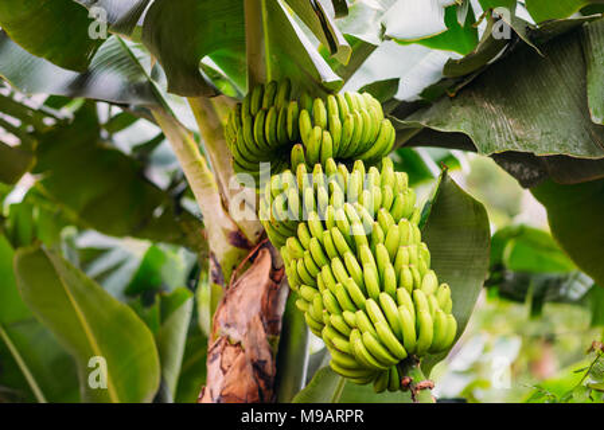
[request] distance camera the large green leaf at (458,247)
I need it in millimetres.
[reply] 2113 millimetres.
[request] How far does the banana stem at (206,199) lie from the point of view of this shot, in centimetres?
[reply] 229.2 centimetres.
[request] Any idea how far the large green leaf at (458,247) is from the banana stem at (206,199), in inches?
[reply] 27.9 inches.
